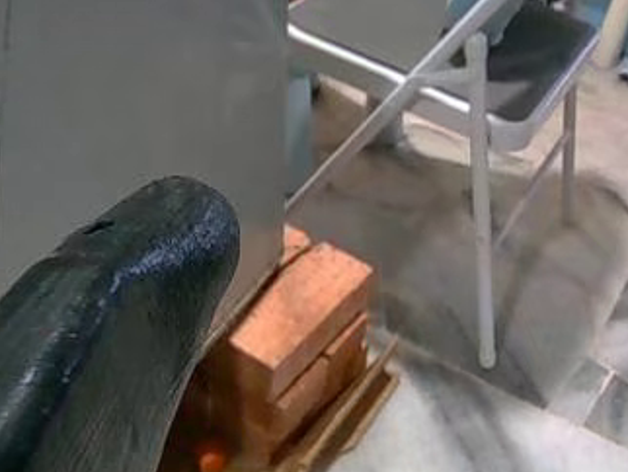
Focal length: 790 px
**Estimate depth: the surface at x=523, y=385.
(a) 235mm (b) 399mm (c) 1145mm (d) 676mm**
(c)

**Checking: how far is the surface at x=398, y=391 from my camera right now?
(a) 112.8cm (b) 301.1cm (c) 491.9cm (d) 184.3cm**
(a)

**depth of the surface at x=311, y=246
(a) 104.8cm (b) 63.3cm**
(a)

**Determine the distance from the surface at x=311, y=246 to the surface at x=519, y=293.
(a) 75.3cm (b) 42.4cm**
(b)

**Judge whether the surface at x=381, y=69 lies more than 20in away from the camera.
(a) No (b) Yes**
(b)

